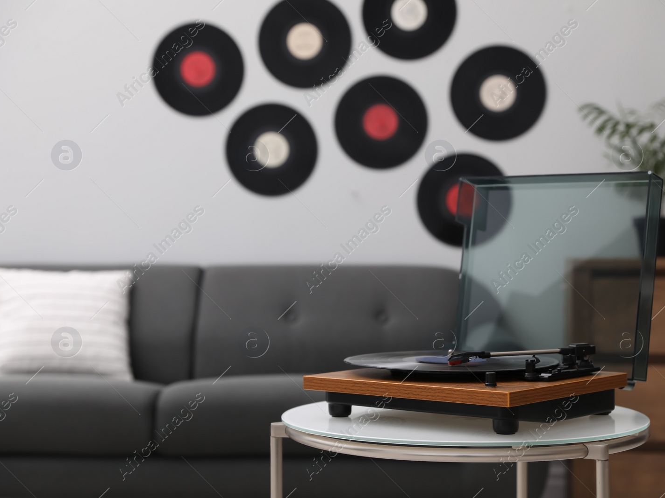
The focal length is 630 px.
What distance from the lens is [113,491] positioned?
1809mm

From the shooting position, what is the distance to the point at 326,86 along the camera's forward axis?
2658 mm

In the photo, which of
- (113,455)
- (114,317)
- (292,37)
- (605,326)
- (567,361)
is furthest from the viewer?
(292,37)

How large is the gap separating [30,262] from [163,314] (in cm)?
75

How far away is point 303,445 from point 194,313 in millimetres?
818

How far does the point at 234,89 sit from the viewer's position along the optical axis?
2.69 metres

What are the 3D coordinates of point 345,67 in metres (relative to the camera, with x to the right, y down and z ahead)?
(0.06, -0.76, 2.65)

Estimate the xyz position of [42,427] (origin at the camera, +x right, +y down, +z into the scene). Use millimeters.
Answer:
(-818, 504, 1803)

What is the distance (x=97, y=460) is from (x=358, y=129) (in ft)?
5.17

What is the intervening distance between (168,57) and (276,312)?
4.01 feet

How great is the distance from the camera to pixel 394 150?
103 inches

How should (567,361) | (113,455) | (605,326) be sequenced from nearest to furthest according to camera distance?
1. (567,361)
2. (605,326)
3. (113,455)

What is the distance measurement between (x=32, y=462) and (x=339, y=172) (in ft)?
4.99

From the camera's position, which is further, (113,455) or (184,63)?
(184,63)

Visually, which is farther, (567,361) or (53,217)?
(53,217)

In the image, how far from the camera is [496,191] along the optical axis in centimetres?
124

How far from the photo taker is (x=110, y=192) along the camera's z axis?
2.69 metres

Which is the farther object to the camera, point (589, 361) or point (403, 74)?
point (403, 74)

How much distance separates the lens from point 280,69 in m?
2.67

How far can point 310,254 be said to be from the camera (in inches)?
103

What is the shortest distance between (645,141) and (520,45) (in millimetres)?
633

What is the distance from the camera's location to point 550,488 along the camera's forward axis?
2.44 metres

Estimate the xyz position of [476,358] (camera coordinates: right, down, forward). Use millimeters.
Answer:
(219, 166, 952)
